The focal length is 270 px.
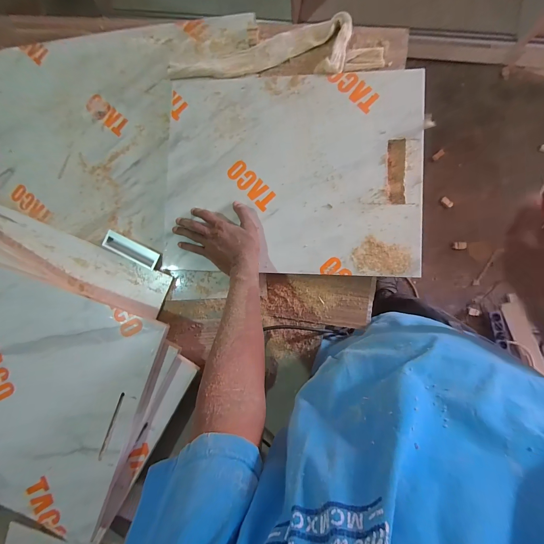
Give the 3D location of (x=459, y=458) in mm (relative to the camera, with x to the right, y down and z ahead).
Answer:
(138, 137, 202)

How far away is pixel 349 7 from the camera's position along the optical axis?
132.7cm

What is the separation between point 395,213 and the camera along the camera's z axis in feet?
1.678

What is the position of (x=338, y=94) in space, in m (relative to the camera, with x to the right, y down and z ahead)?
(0.130, -0.347, 0.536)

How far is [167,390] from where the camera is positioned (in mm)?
531

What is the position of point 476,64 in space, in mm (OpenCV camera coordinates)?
(997, -1017, 1342)

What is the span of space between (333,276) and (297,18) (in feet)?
4.970

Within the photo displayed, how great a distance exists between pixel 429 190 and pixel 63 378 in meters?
1.591

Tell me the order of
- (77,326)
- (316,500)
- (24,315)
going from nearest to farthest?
(316,500) → (77,326) → (24,315)

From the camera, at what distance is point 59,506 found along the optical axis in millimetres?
501

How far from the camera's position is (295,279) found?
0.544 m

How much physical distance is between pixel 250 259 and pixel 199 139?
28.5 cm

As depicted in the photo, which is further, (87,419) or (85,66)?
(85,66)

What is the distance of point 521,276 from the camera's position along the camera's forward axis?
32.9cm

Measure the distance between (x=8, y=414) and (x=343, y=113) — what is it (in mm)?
1013

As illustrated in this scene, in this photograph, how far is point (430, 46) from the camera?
1.351 metres

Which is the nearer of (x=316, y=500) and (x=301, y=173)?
(x=316, y=500)

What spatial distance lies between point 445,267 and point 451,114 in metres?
0.823

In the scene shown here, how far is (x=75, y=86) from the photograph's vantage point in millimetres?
641

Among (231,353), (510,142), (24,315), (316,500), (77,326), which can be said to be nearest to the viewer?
(316,500)

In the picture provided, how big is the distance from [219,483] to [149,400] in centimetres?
36.0

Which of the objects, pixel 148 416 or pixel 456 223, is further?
pixel 456 223

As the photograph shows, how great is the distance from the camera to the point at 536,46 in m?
1.286
